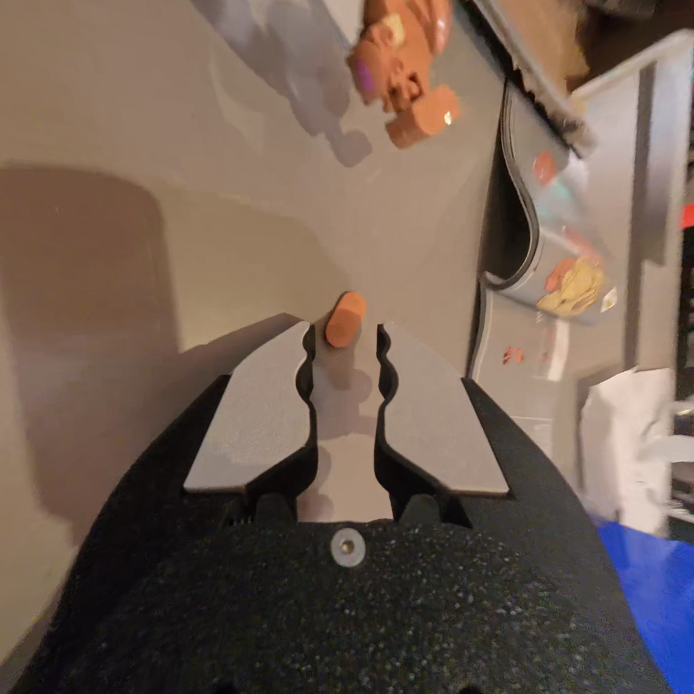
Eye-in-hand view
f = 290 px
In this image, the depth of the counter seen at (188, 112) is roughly 11.8 centimetres.
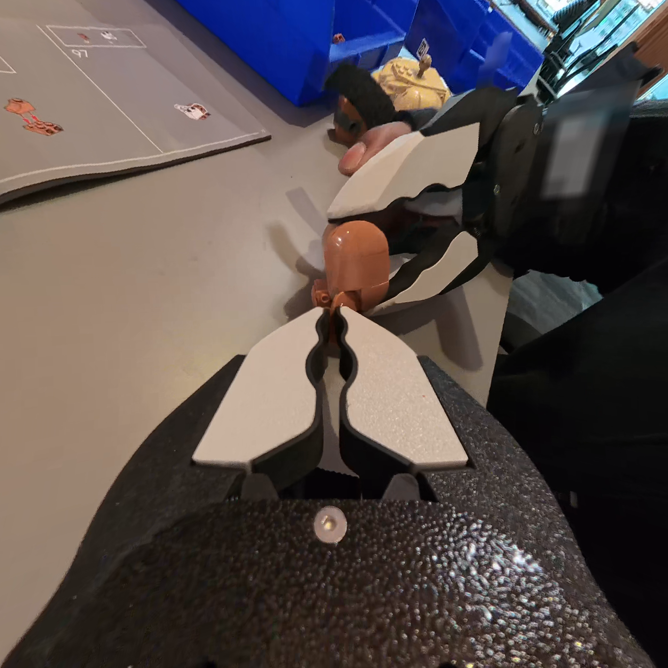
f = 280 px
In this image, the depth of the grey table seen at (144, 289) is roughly 14.7 centimetres.
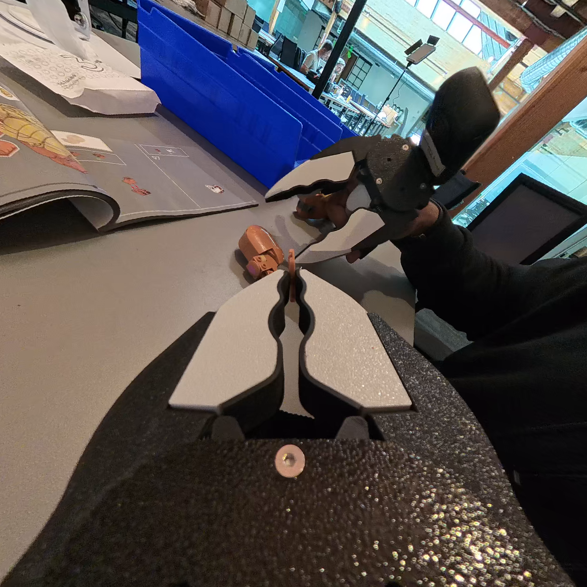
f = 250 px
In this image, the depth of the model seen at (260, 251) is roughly 23.1 centimetres.
